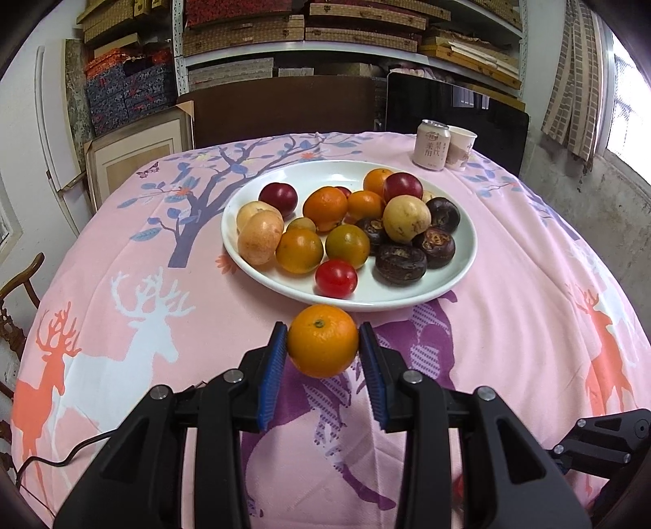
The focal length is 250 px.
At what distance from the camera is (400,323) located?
0.18m

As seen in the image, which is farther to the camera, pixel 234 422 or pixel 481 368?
pixel 481 368

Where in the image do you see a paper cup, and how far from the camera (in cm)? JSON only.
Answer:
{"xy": [460, 147], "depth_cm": 39.2}

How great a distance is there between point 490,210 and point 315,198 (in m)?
0.29

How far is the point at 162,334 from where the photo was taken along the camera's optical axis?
0.554ft

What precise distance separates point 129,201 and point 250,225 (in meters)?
0.32

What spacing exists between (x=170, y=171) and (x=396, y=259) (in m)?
0.45

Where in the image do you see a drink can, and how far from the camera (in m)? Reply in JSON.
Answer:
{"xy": [431, 145], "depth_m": 0.384}

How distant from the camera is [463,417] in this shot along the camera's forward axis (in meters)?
0.06

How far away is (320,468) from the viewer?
111 millimetres

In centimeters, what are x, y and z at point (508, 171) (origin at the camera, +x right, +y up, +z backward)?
(114.0, 59.0, -112.7)

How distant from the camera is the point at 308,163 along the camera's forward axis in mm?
325

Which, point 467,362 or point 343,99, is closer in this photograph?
point 467,362

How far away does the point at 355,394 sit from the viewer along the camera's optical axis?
147mm

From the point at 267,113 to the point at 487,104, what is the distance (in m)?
1.11

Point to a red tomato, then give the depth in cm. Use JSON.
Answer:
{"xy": [336, 278], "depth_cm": 17.4}

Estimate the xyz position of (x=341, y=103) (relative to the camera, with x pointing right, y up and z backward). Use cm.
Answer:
(9.2, 73.9, -94.4)

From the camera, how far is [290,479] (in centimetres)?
10.5

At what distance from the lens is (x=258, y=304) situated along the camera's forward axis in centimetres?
19.6

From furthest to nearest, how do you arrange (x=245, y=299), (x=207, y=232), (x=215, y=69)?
(x=215, y=69) → (x=207, y=232) → (x=245, y=299)

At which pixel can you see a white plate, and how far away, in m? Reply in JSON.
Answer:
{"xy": [407, 302], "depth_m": 0.152}

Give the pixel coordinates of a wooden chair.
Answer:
(9, 332)
